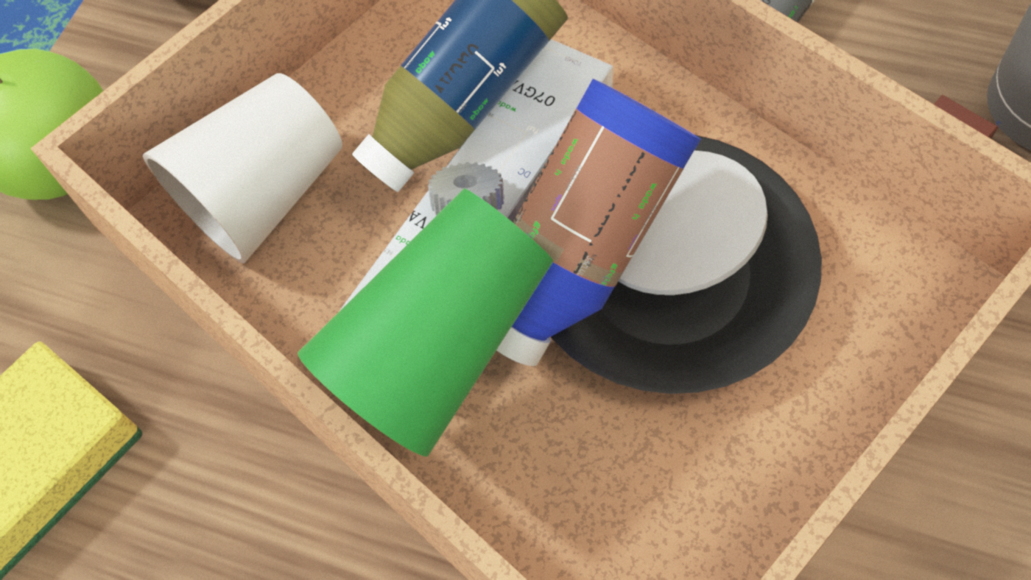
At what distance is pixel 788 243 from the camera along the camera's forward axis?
542 millimetres

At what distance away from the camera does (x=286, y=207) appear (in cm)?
55.4

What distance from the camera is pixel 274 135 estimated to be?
535mm

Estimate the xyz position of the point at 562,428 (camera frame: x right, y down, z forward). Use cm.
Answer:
(2.3, 6.7, 52.1)

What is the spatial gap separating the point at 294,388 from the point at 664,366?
176 millimetres

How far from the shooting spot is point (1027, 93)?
1.789 feet

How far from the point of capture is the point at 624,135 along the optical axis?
46.2cm

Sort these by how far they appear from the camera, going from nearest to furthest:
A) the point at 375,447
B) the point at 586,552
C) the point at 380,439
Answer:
the point at 375,447, the point at 586,552, the point at 380,439

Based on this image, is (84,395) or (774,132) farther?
(774,132)

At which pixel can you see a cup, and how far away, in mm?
(429, 322), 428 mm

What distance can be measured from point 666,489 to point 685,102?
22.4 cm

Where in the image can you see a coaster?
(700, 229)

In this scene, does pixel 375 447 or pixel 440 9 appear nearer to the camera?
pixel 375 447

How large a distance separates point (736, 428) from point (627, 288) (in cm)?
8.9

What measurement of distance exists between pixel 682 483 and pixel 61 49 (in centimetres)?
45.4

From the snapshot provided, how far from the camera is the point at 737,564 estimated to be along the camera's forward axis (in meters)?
0.49

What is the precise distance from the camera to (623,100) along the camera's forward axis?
461mm

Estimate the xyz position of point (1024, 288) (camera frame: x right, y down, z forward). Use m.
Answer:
(0.217, 0.000, 0.459)

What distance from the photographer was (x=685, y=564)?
48.7cm
